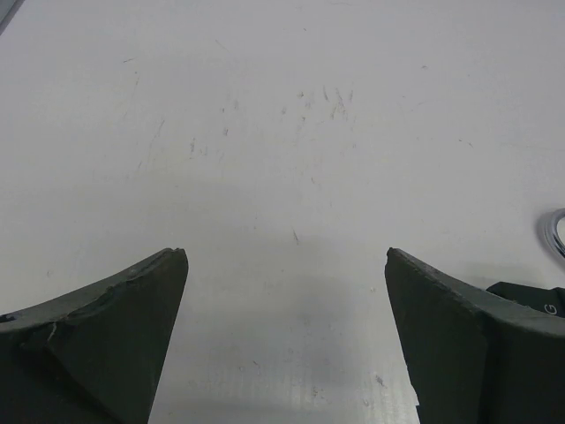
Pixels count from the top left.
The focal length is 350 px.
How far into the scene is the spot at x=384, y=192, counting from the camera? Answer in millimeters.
235 millimeters.
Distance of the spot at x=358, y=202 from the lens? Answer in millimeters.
230 millimeters.
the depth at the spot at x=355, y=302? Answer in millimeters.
198 millimeters.
